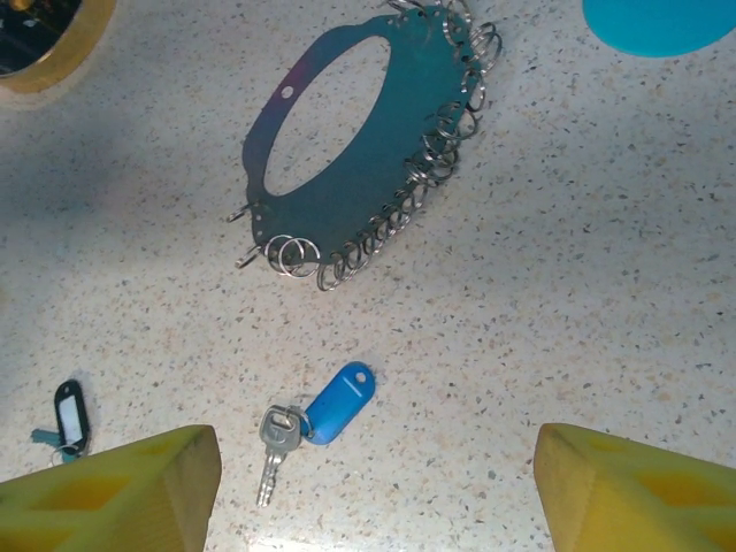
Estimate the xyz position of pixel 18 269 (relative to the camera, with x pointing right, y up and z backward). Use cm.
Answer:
(-26.7, 0.8, -33.9)

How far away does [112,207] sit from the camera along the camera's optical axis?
1.040 feet

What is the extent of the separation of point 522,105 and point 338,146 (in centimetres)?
10.3

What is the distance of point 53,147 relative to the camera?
1.148 feet

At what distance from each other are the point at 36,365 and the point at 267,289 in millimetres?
192

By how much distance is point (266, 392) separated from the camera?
0.823ft

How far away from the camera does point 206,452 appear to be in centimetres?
8.8

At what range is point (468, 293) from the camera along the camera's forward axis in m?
0.22

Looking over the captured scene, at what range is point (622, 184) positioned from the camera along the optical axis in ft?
0.68

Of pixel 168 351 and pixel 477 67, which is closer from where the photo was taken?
pixel 477 67

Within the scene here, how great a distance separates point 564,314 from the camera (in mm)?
207

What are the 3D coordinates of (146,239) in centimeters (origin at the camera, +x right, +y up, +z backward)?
(-15.0, 2.7, -30.1)

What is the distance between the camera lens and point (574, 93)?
8.78 inches

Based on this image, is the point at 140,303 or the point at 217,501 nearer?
the point at 217,501

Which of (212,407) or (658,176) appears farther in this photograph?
(212,407)

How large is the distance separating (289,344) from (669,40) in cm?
24.2

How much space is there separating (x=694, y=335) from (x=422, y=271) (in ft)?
0.40
